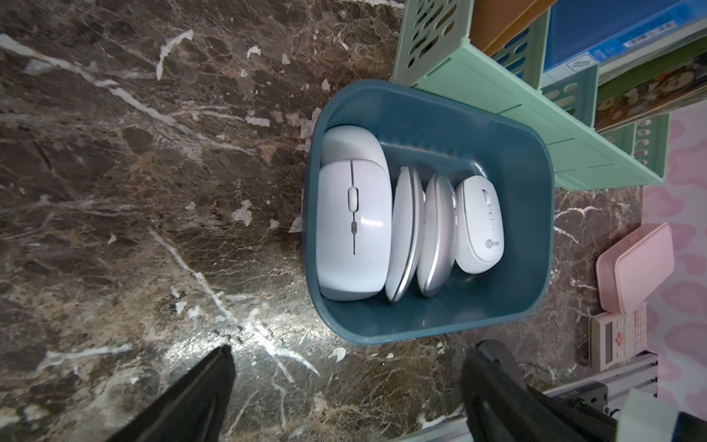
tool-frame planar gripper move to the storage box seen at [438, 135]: 8.7 centimetres to the right, 4.9 centimetres up
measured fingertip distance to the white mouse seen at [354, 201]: 9.5 centimetres
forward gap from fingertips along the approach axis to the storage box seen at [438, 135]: 18.0 centimetres
